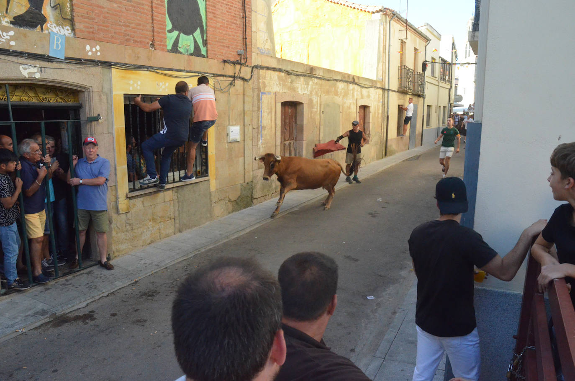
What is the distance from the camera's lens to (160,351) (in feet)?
14.9

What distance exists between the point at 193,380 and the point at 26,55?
6034 mm

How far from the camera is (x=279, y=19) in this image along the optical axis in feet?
65.2

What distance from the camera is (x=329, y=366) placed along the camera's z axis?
62.3 inches

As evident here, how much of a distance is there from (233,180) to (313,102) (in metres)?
5.07

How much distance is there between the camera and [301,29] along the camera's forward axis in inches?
773

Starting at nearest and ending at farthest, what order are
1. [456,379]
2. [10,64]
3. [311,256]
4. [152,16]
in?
[311,256] → [456,379] → [10,64] → [152,16]

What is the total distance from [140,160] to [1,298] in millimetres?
3401

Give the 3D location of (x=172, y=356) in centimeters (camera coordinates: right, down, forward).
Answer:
(-118, 170, 445)

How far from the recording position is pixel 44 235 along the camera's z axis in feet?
20.5

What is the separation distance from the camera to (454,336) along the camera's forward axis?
2926 mm

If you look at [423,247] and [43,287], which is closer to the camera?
[423,247]

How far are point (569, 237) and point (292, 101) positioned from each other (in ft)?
36.3

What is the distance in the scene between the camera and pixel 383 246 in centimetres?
791

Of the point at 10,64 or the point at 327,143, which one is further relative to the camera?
the point at 327,143

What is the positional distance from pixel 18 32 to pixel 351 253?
5875mm

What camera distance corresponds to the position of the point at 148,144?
25.1 feet

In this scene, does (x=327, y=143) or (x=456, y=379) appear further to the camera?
(x=327, y=143)

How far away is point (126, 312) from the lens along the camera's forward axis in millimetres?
5410

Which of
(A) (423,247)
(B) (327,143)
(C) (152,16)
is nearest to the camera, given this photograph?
(A) (423,247)

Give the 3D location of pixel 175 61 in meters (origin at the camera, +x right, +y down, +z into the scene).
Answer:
(-2.13, -2.45, 8.27)

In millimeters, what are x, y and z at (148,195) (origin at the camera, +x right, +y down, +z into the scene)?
(-2503, 94, 7844)

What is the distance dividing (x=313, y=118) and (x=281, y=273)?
12.4m
